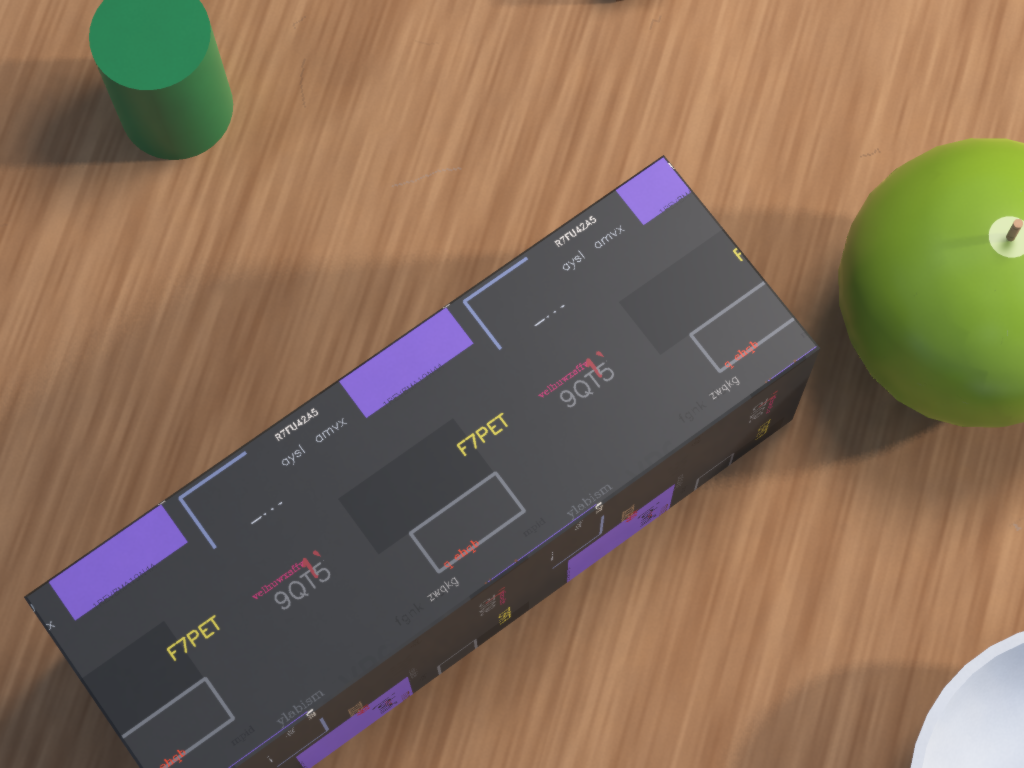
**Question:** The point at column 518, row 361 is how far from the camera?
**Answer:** About 0.612 m.

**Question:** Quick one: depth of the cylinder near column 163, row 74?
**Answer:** That's 0.658 m.

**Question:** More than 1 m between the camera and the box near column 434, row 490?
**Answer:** No.

